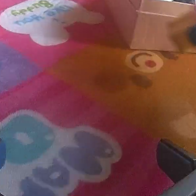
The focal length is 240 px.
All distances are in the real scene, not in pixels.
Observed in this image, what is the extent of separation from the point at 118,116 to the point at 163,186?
74mm

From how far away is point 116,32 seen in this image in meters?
0.327

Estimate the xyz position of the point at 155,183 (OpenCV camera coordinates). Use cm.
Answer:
(4.1, 6.1, 16.3)

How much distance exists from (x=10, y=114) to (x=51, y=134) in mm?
40

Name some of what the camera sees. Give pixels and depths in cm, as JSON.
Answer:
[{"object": "pale cardboard box", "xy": [148, 20], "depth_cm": 26.9}]

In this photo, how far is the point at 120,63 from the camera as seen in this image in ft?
0.887

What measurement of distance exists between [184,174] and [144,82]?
154 mm

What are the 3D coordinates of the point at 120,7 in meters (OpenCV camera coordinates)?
(0.033, -0.126, 0.327)

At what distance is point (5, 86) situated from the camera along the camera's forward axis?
0.712 ft

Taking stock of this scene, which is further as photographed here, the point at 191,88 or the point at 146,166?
the point at 191,88

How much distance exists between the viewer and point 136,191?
0.515 ft

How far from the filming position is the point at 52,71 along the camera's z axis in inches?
9.59

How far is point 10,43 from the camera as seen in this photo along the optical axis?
0.273m

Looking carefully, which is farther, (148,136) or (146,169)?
(148,136)

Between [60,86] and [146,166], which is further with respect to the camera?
[60,86]

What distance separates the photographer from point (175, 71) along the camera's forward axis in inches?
10.80

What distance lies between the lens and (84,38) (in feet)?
0.994

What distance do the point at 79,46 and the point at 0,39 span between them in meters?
0.099
